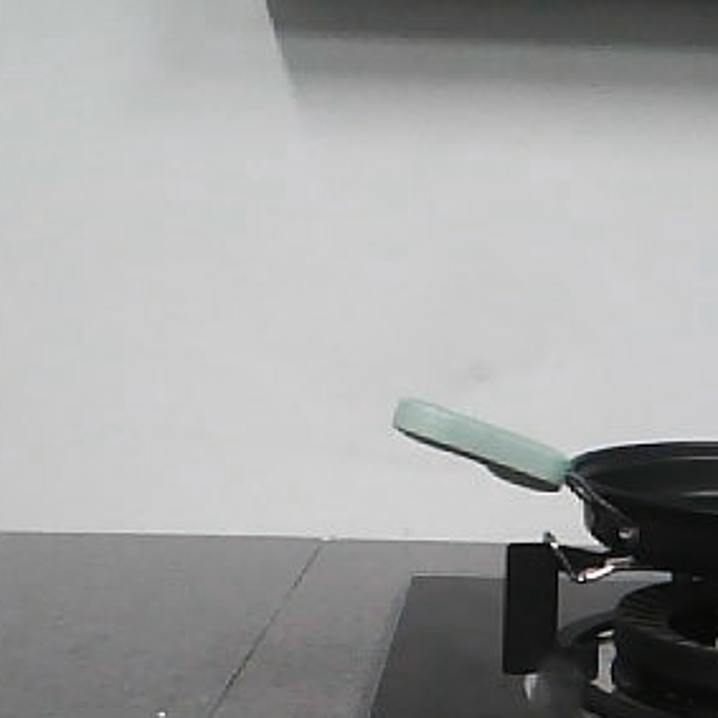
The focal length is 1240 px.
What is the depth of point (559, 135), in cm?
69.3
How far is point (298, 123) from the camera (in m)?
0.687
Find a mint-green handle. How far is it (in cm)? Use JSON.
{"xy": [483, 440], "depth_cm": 38.7}
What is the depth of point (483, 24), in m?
0.676
